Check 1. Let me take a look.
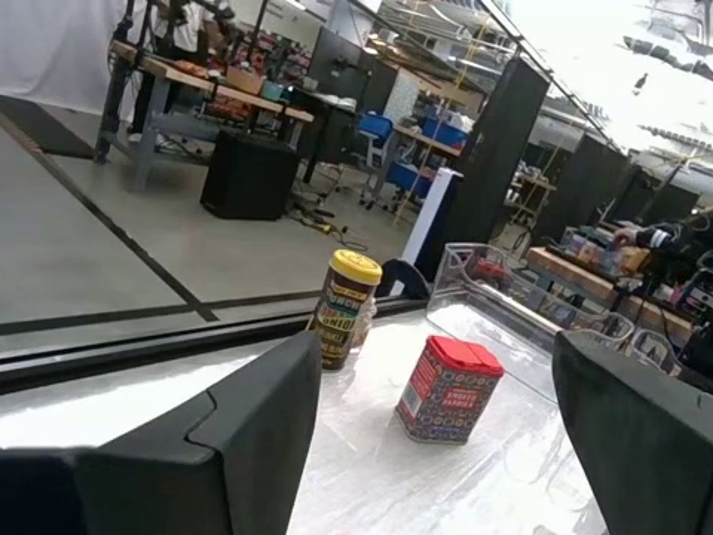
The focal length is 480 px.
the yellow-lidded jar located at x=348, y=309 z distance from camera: 44.0 centimetres
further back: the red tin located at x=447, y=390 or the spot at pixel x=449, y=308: the spot at pixel x=449, y=308
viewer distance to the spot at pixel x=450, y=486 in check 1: 36.8 centimetres
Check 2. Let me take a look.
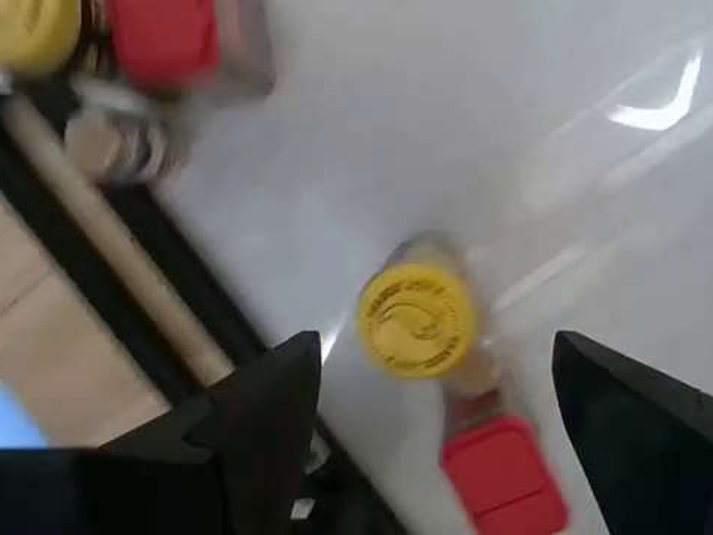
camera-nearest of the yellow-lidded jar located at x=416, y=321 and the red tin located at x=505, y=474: the yellow-lidded jar
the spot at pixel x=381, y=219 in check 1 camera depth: 532.1 centimetres
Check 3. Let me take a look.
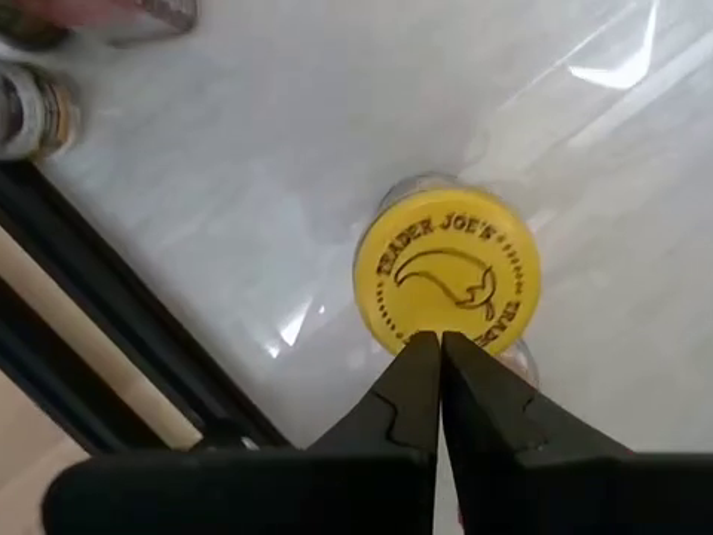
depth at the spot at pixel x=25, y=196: 23.9 centimetres
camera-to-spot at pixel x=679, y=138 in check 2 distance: 25.6 centimetres
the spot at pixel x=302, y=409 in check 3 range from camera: 26.1 centimetres
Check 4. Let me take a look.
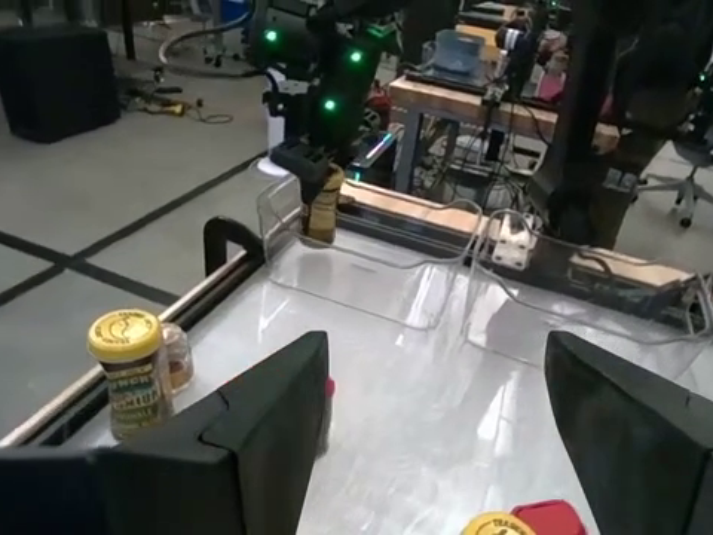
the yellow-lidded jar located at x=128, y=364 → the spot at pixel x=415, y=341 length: 29.7 centimetres
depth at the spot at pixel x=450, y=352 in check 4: 53.5 centimetres
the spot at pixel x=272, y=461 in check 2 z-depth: 7.5 centimetres
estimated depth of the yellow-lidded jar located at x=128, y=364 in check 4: 36.4 centimetres
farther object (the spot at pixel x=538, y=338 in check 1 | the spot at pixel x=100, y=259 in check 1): the spot at pixel x=100, y=259 in check 1
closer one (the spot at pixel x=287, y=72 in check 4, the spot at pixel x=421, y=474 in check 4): the spot at pixel x=421, y=474 in check 4
